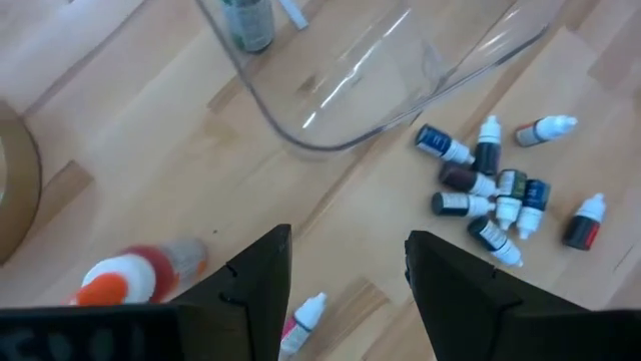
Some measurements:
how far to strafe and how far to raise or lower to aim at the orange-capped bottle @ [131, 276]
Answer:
Left: 9.2 centimetres, down: 2.8 centimetres.
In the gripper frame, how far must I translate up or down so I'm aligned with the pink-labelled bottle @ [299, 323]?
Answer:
Down: 11.5 centimetres.
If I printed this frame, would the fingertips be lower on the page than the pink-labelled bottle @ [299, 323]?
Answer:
No.
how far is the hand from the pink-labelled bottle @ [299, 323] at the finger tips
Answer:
14.5 centimetres.
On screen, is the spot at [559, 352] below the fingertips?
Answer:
Yes.
